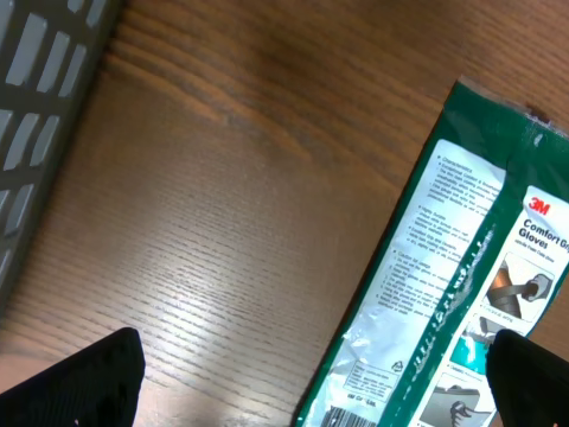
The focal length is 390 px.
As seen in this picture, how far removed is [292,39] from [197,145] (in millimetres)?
88

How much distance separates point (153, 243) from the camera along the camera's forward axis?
252 mm

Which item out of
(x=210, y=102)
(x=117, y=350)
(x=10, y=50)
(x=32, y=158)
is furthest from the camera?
(x=210, y=102)

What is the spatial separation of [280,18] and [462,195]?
161mm

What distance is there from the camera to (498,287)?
248 millimetres

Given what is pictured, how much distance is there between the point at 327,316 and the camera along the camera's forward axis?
0.263m

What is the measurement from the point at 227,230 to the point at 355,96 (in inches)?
4.70

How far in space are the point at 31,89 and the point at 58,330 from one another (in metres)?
0.162

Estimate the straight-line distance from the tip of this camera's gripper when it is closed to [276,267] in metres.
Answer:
0.163

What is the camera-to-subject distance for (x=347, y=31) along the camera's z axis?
24.0 centimetres

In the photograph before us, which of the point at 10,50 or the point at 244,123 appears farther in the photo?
the point at 244,123

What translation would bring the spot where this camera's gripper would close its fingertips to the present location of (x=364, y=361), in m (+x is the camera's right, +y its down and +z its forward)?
(0.049, 0.066, 0.162)

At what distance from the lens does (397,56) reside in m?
0.243

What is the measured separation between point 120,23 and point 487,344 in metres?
0.313

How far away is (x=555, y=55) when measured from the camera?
0.247m

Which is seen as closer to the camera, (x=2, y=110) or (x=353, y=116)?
(x=2, y=110)

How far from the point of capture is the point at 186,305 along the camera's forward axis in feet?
0.847

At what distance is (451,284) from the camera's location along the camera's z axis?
25.0cm

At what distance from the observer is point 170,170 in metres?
0.246

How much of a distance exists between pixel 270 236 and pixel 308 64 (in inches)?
4.41

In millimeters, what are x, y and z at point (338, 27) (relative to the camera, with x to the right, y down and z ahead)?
(34, -117, 239)

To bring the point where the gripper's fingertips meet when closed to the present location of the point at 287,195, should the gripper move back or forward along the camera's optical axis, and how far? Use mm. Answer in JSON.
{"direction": "forward", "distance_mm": 156}

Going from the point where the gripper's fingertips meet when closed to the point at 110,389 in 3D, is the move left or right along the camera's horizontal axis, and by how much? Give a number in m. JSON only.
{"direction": "left", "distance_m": 0.044}

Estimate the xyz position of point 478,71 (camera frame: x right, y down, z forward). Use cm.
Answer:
(12.9, -9.4, 24.6)

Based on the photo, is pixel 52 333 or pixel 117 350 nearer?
pixel 117 350

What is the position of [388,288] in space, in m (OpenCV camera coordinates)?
(0.069, 0.050, 0.252)

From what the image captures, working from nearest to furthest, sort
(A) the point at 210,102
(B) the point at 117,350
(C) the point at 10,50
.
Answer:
(B) the point at 117,350, (C) the point at 10,50, (A) the point at 210,102
